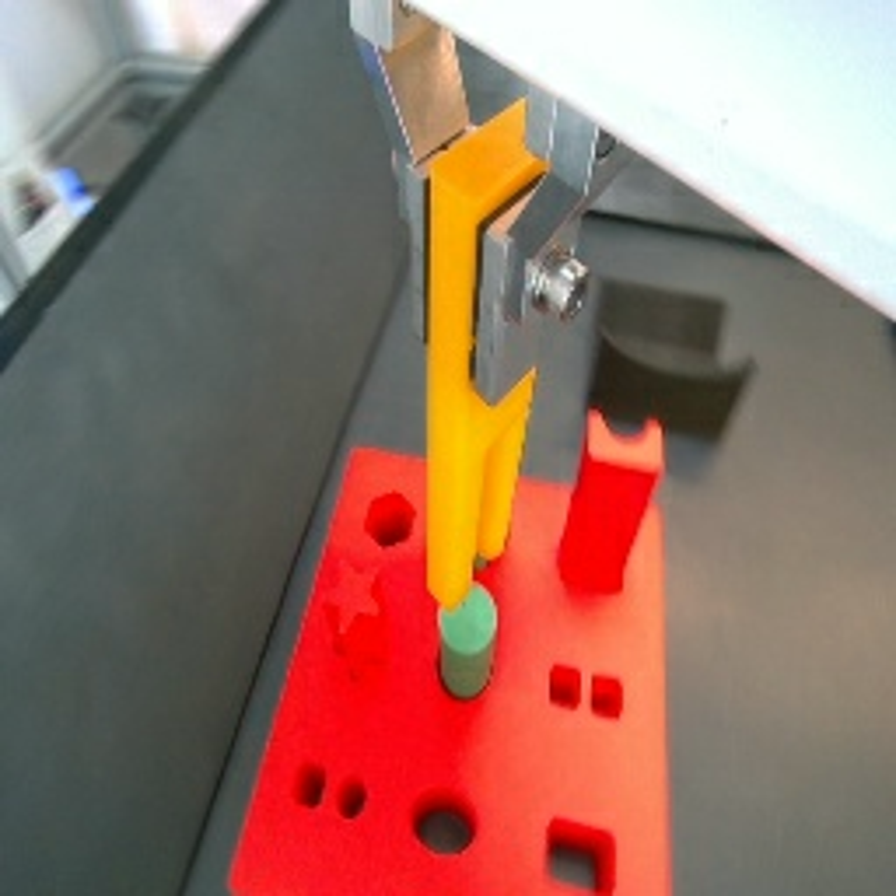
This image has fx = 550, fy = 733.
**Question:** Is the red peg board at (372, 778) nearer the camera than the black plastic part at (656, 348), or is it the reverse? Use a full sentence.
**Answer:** Between the red peg board at (372, 778) and the black plastic part at (656, 348), the one closer to the camera is the red peg board.

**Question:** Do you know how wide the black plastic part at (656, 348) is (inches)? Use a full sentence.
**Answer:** The estimated width of the black plastic part at (656, 348) is 4.5 inches.

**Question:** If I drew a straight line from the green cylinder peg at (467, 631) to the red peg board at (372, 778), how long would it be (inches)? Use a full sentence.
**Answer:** The actual distance between the green cylinder peg at (467, 631) and the red peg board at (372, 778) is close to 3.4 inches.

